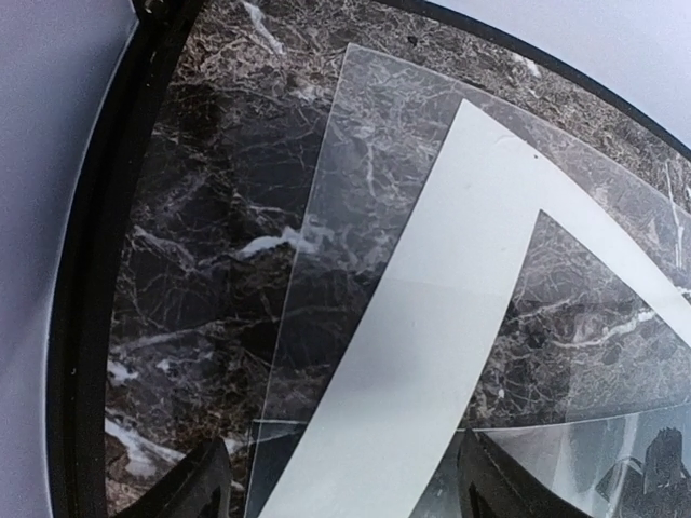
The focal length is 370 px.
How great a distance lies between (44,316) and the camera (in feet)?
0.407

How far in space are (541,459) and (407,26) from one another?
19.6cm

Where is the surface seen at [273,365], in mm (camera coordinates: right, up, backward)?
(-20, -33, -112)

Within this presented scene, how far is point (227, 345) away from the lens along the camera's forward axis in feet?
0.362

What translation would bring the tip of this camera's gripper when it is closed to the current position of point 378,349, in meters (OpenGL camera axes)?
(0.011, 0.025, -0.027)

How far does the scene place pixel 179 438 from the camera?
4.07 inches

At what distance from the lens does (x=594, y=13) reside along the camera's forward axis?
0.133 meters

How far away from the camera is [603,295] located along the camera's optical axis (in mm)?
143

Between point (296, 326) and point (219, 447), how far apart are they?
0.146 ft

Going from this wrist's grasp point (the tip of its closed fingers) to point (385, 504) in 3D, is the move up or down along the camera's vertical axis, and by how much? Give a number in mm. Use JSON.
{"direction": "down", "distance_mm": 34}

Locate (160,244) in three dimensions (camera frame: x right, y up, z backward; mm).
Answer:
(-56, 5, -109)

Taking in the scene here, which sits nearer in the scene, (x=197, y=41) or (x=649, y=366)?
(x=197, y=41)

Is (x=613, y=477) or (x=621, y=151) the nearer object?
(x=613, y=477)

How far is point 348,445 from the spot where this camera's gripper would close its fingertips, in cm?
2.2

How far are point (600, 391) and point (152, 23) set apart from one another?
0.968 feet

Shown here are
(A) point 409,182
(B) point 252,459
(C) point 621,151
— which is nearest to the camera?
(B) point 252,459

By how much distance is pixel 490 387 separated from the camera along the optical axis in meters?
0.126

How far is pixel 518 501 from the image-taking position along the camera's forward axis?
0.182 feet

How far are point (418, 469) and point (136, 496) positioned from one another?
0.330ft

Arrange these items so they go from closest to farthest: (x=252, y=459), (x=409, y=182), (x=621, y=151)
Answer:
(x=252, y=459)
(x=409, y=182)
(x=621, y=151)

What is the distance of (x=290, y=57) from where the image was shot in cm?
12.5

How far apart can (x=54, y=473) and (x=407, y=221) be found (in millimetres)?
192

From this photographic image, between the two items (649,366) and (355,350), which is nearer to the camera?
(355,350)

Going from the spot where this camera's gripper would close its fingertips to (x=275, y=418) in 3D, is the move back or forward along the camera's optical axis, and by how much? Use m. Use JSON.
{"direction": "forward", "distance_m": 0.018}

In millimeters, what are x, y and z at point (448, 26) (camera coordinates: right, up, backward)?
(52, 108, -143)

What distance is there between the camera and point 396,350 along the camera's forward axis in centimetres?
12.0

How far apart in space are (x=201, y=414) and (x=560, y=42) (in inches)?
9.92
